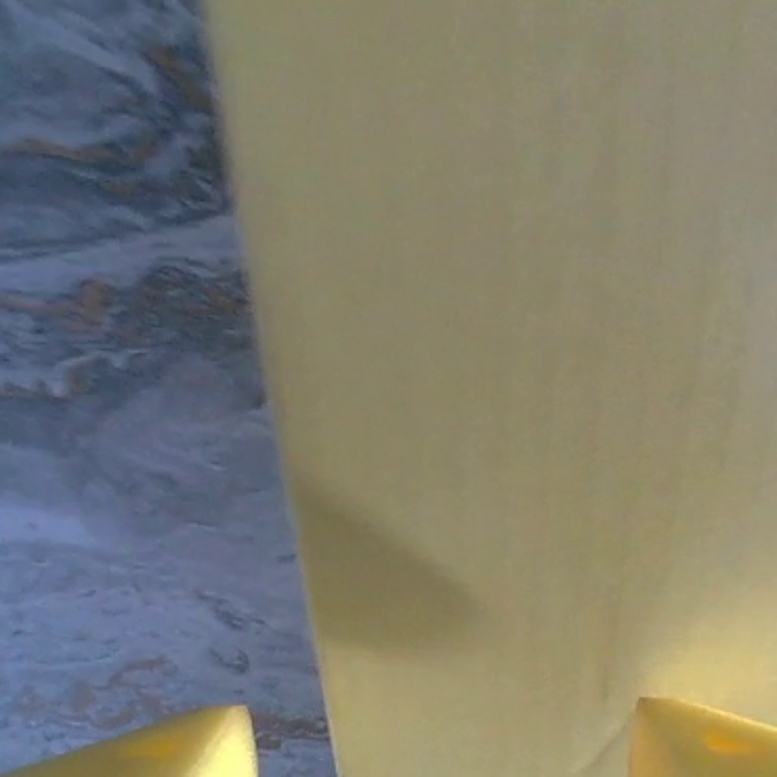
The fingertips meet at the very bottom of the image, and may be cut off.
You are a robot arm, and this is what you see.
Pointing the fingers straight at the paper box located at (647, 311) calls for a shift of 2.3cm to the right and 4.5cm up.
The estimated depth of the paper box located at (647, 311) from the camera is 9.2cm.
